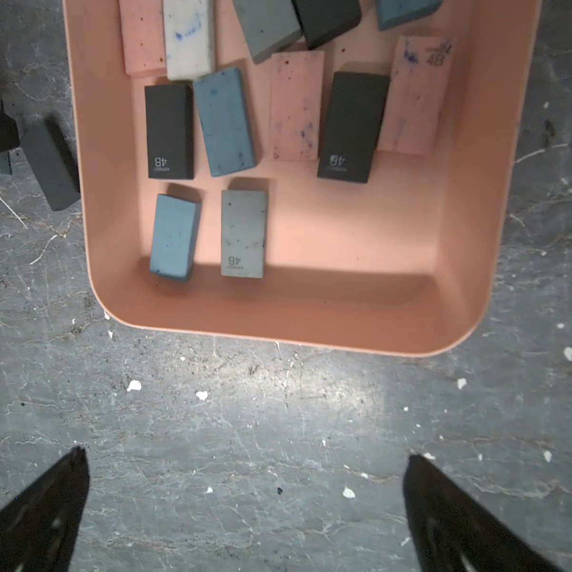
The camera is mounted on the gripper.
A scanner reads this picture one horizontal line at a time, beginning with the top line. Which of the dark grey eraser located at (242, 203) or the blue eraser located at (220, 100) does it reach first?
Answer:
the blue eraser
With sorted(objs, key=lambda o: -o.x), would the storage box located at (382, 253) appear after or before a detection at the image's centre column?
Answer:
before
